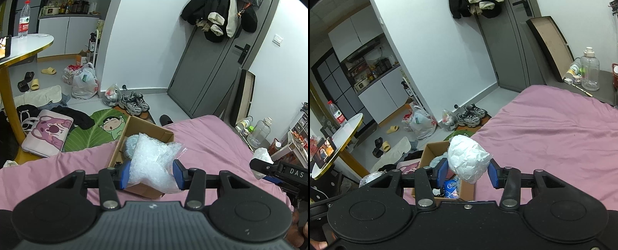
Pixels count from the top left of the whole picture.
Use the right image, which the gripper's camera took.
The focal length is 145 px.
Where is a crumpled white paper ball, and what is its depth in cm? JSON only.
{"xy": [468, 159], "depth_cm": 12.0}
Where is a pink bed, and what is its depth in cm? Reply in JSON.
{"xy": [550, 138], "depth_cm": 42.0}
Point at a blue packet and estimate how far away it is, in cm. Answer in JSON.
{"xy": [450, 189], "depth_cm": 39.7}
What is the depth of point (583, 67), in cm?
51.3
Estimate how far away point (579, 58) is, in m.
0.717
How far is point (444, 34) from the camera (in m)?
1.167
